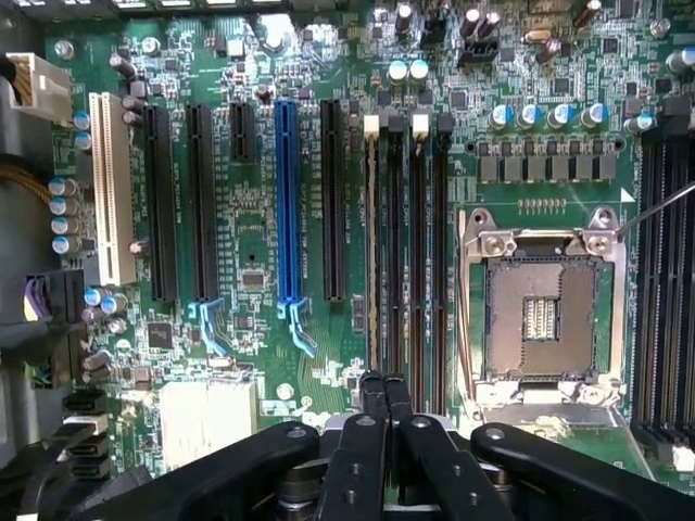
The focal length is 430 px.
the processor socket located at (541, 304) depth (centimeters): 20
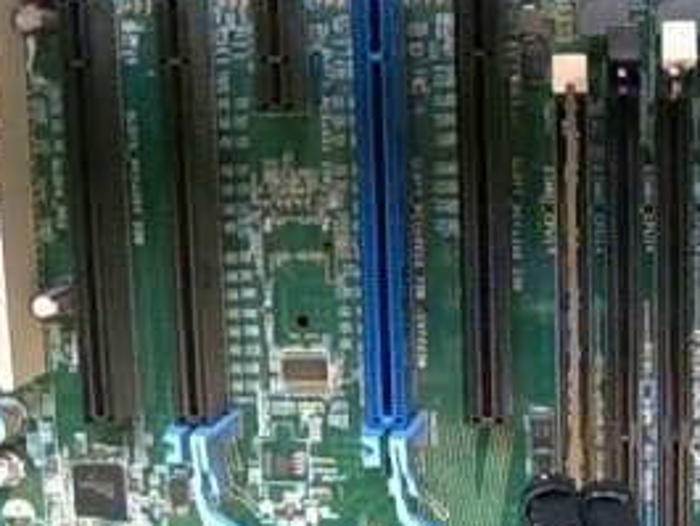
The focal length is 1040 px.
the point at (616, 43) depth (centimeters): 19
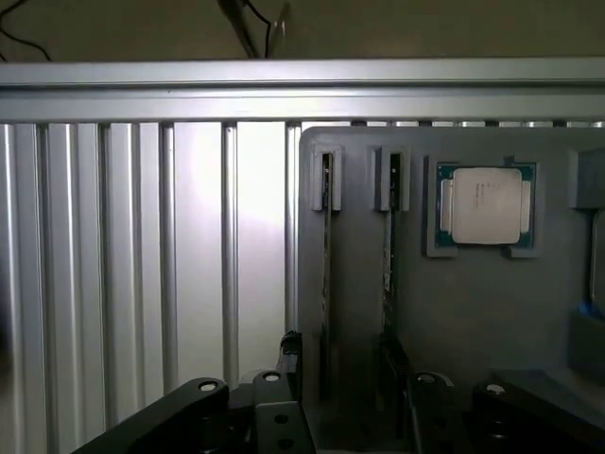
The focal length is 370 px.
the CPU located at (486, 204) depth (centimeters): 20
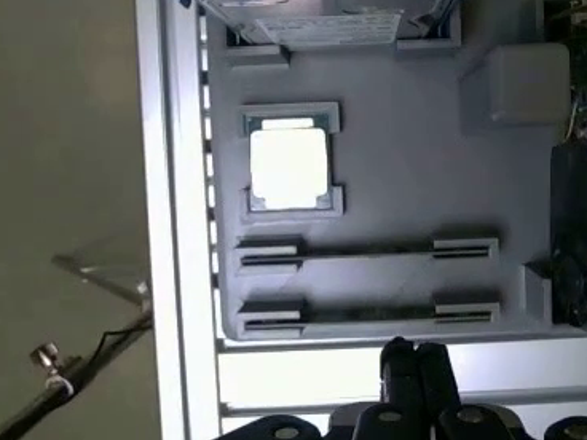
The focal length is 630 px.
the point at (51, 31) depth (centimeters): 126
